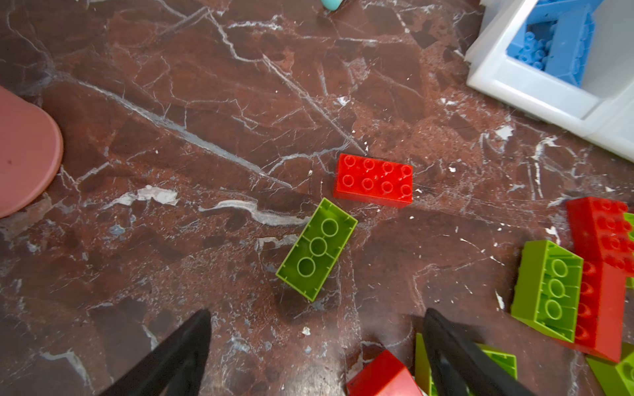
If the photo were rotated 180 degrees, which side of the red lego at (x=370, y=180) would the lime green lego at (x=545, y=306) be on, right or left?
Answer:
left
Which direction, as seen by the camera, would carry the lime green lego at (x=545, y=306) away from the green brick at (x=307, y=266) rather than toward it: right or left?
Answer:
right
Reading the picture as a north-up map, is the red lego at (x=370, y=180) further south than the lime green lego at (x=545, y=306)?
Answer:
no
